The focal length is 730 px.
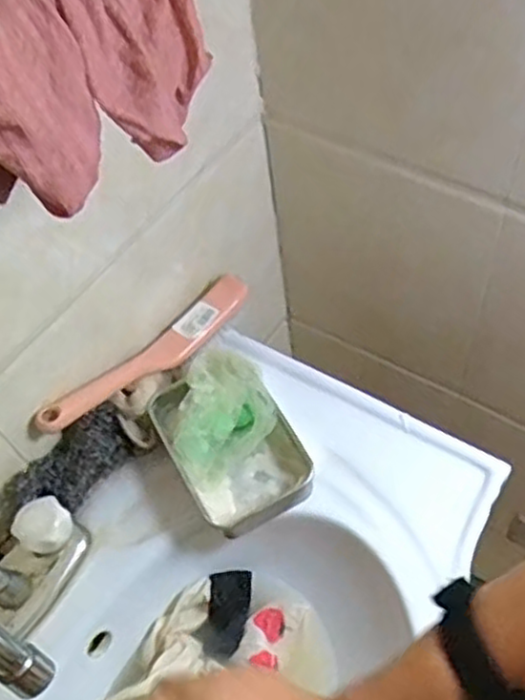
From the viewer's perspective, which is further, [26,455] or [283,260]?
[283,260]

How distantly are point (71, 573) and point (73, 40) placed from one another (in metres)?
0.43

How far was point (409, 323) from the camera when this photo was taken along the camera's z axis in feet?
2.61

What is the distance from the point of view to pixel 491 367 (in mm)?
765

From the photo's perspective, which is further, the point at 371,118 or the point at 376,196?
the point at 376,196

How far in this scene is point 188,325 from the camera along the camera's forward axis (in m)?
0.68

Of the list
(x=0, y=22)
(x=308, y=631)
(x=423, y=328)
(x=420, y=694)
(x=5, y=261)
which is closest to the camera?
(x=0, y=22)

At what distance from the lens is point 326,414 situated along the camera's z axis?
25.91 inches

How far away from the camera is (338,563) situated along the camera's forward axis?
2.070ft

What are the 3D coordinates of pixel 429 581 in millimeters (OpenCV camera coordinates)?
(133, 185, 555)

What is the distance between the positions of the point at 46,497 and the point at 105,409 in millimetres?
91

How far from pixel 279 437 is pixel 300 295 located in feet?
0.93

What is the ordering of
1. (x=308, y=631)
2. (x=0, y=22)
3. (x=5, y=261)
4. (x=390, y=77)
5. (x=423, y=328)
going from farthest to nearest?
(x=423, y=328) > (x=308, y=631) > (x=390, y=77) > (x=5, y=261) > (x=0, y=22)

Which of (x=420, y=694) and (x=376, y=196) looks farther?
(x=376, y=196)

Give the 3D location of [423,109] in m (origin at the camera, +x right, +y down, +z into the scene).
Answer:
(0.124, -0.182, 0.558)

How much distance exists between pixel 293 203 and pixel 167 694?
0.50m

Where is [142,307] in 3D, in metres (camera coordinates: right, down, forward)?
(-0.102, -0.035, 0.653)

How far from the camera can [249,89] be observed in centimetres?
64.3

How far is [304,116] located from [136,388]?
27.4 centimetres

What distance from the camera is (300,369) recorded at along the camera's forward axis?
67.5 cm

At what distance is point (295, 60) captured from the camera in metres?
0.59

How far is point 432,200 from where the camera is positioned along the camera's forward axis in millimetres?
631

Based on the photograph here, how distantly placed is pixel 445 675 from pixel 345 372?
61.1cm
